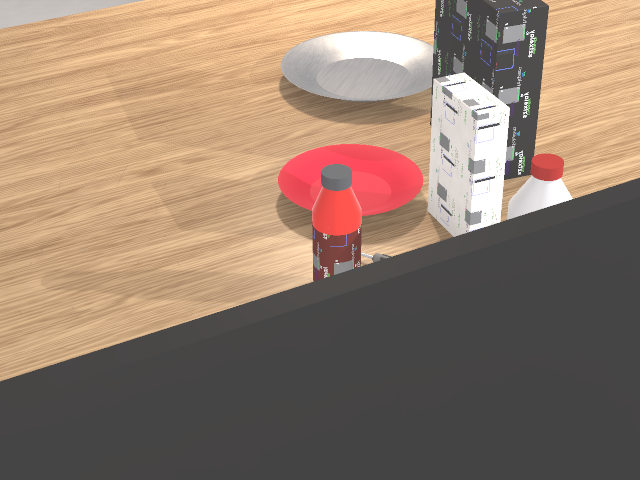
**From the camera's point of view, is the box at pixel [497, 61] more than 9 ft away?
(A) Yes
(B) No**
B

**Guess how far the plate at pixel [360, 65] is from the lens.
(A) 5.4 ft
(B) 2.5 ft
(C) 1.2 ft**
A

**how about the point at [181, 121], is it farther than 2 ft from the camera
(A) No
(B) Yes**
B

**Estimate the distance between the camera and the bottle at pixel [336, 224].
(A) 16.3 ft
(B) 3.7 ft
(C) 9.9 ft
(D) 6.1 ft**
B

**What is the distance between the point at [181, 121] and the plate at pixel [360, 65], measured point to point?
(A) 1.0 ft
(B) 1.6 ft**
A

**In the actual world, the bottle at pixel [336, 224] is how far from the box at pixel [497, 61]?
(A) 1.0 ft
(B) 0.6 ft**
A

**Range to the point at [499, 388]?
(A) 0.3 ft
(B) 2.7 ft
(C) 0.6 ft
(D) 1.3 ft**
B

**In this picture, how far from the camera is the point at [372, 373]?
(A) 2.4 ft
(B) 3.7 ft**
A

